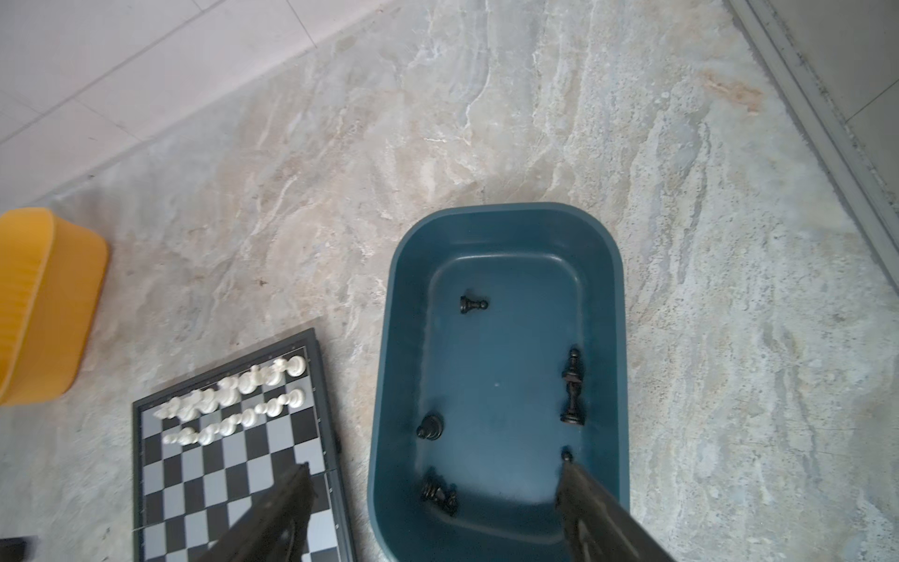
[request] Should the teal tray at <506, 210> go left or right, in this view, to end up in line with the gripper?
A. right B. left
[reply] B
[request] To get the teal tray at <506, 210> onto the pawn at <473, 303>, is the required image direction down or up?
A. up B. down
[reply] B
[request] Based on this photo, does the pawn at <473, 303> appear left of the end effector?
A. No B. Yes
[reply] A
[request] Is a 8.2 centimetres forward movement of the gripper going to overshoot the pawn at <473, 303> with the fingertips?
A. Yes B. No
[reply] B
